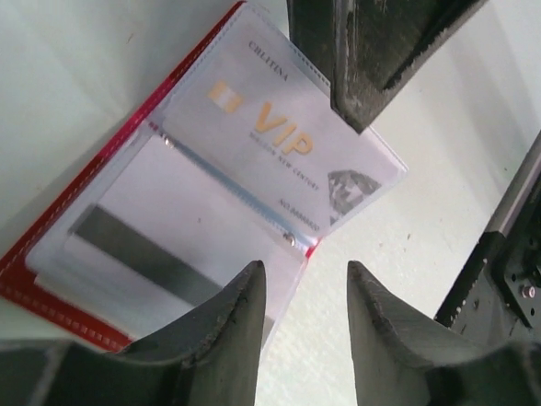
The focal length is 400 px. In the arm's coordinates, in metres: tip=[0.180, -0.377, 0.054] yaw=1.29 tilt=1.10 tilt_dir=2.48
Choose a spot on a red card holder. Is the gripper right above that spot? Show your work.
Red card holder: at (10, 280)
Where the gripper would land: (249, 267)
Error right in the picture ≈ -0.091 m
Error up in the picture ≈ -0.003 m
Picture right, in the arm's axes = (cos(yaw), sin(yaw)) = (cos(1.29), sin(1.29)) = (0.277, 0.961)
Picture up, in the arm's axes = (-sin(yaw), cos(yaw)) = (-0.961, 0.277)
Move = error right * picture right + error up * picture up = -0.091 * (0.277, 0.961) + (-0.003) * (-0.961, 0.277) = (-0.022, -0.088) m
Target = tip + move = (0.180, -0.377) + (-0.022, -0.088) = (0.158, -0.465) m
Distance to move = sqrt((-0.022)^2 + (-0.088)^2) = 0.091 m
Lined up (within 0.02 m)? 0.091 >= 0.02, so no
